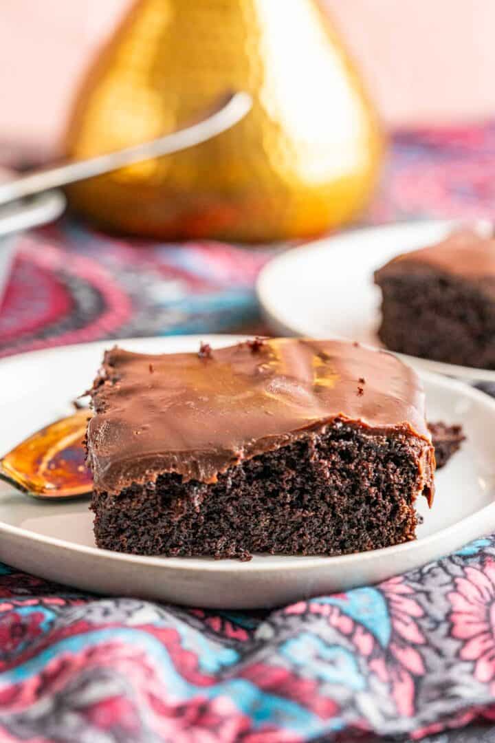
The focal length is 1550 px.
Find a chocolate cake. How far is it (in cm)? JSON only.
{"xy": [259, 451], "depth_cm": 33.2}
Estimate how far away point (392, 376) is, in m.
0.364
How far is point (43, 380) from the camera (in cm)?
41.4
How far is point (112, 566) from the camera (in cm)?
31.8
